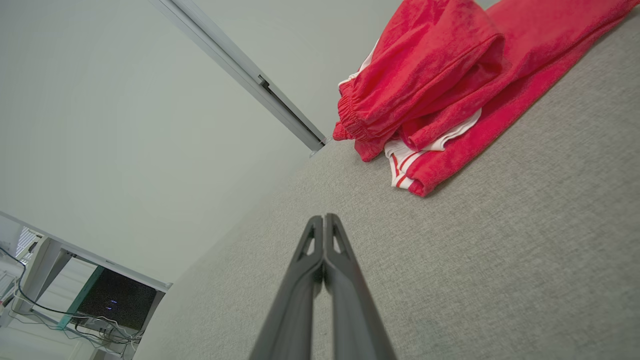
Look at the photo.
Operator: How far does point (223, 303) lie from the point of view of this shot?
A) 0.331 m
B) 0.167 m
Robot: A) 0.331 m
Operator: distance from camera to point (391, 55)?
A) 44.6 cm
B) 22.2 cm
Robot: B) 22.2 cm
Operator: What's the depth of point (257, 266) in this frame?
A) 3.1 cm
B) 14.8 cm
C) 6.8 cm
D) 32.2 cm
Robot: D) 32.2 cm
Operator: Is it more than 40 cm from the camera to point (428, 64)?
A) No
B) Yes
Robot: A) No
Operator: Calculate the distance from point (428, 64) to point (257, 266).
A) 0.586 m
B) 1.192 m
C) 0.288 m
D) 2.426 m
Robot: C) 0.288 m
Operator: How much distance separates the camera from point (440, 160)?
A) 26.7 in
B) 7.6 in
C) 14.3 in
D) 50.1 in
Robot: B) 7.6 in
